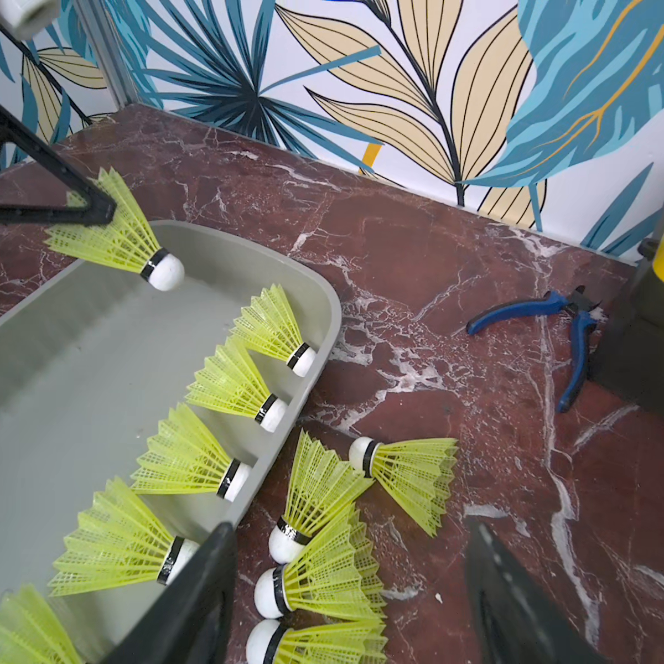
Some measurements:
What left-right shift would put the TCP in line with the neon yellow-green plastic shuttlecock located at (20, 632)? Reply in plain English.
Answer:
Around 18.1 centimetres left.
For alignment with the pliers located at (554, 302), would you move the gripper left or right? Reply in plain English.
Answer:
I'm going with right.
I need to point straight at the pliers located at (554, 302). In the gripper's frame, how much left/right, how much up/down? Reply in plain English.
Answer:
In the gripper frame, pointing the fingers straight at the pliers located at (554, 302) calls for a shift of 21.1 centimetres right and 6.3 centimetres down.
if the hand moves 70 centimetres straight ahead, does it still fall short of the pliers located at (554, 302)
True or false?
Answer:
false
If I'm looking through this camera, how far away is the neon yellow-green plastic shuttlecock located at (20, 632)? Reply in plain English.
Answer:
The camera is 20.4 centimetres from the neon yellow-green plastic shuttlecock located at (20, 632).
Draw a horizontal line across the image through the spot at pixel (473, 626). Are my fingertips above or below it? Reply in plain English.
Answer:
In the image, the fingertips are above the spot at pixel (473, 626).
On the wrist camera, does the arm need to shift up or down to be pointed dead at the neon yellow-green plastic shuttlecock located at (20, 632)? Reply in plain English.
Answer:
Shift down.
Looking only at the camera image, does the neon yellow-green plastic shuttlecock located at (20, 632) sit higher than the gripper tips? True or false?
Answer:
False.
